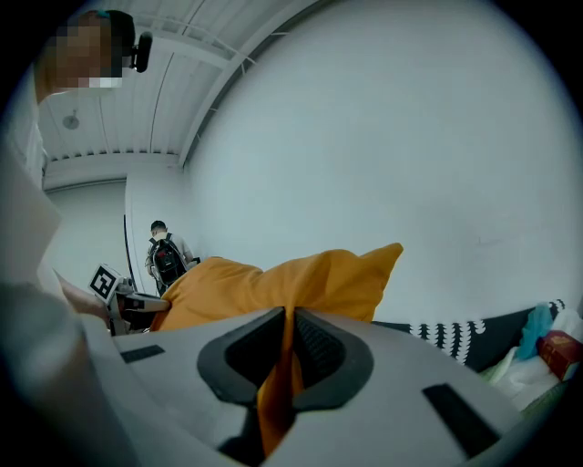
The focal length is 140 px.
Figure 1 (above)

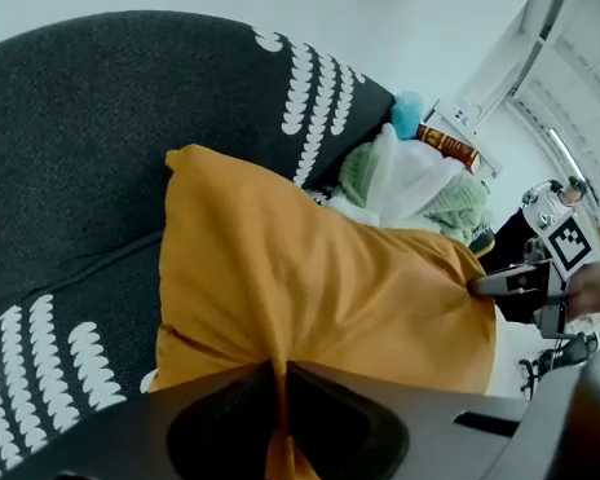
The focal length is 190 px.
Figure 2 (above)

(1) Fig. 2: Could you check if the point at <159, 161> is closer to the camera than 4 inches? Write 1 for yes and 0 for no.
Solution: 0
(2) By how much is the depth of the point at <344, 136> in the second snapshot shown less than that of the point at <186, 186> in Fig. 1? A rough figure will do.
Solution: 43 inches
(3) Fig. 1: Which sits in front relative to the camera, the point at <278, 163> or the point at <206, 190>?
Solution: the point at <278, 163>
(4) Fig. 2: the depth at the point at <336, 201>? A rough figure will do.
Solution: 19 inches
